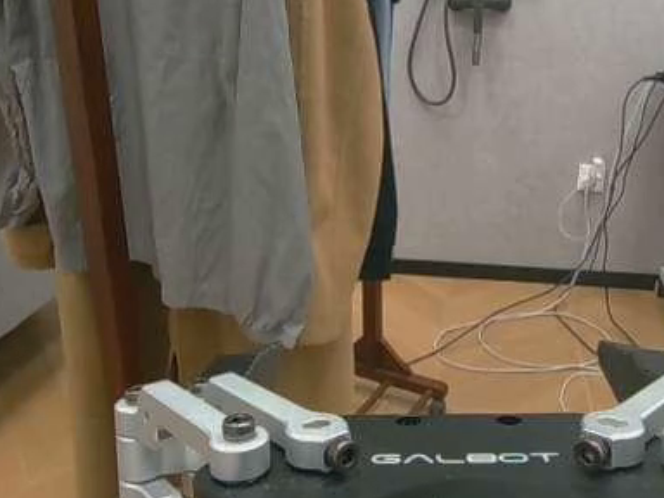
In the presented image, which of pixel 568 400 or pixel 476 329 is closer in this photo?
pixel 568 400

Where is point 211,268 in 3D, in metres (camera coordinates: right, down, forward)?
(-0.140, 0.022, 0.829)

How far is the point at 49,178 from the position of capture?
92.2cm

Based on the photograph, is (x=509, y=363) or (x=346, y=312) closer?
(x=346, y=312)

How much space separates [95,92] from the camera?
79.4cm

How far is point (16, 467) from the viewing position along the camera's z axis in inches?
58.47

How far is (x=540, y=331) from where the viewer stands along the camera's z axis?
1.96m

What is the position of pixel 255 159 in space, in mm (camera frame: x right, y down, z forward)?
(-79, -94, 721)

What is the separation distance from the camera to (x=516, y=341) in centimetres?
191.2

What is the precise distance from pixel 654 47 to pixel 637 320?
2.719ft

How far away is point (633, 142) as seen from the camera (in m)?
2.02

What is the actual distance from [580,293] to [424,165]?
66.4 centimetres

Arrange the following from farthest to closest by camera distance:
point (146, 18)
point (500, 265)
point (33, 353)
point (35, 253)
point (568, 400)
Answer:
point (500, 265) > point (33, 353) > point (568, 400) > point (35, 253) > point (146, 18)

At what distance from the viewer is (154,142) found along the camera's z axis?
78.9cm

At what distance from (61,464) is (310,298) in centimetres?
97.1

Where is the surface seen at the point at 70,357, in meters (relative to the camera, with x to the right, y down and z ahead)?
(-0.372, 0.153, 1.032)

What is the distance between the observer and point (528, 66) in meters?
2.02

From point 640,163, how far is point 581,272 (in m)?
0.41

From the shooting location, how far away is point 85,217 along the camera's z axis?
847 mm

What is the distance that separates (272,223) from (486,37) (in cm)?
152.8

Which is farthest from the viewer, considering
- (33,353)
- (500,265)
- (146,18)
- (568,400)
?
(500,265)

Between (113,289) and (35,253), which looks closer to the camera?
(113,289)

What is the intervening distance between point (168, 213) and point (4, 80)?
29.6cm
